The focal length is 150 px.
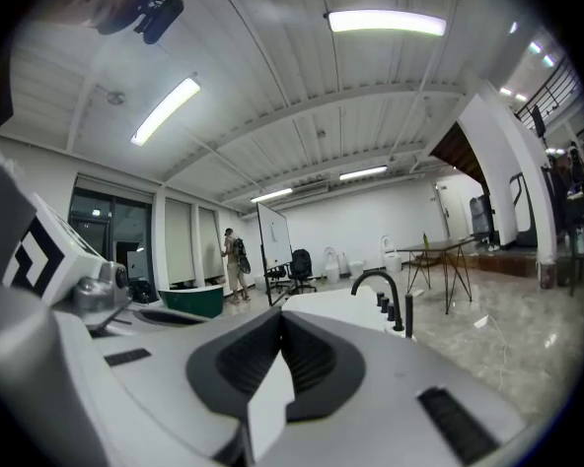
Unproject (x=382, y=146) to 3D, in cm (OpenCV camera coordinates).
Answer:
(210.9, -199.8, 287.1)

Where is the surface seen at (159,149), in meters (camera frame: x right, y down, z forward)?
(-2.202, -1.431, 1.731)

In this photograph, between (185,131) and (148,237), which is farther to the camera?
(148,237)

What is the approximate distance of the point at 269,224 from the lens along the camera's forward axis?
2178 mm

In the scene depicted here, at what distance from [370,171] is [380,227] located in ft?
6.121

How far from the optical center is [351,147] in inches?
112.98

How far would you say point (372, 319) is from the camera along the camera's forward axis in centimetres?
73.7

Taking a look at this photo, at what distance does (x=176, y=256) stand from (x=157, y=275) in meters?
0.680

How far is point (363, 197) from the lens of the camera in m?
4.547

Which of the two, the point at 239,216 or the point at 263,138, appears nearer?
the point at 263,138

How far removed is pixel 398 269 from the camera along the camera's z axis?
3595 millimetres

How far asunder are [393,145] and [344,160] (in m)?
1.249

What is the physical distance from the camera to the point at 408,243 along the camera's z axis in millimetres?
3997

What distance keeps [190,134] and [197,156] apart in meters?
0.655

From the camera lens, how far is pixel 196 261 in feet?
10.554

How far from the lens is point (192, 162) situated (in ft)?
7.056

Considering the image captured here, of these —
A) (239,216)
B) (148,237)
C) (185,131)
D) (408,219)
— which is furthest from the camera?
(239,216)

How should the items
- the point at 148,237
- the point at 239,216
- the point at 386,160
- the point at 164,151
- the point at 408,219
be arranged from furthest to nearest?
the point at 239,216, the point at 408,219, the point at 386,160, the point at 148,237, the point at 164,151

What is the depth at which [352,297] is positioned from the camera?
1.170m

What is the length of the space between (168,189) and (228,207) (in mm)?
2043

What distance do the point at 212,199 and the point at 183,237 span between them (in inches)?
53.59

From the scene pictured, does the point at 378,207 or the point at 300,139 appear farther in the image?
the point at 378,207

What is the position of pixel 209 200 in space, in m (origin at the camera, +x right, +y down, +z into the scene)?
(-2.281, -0.926, 3.712)
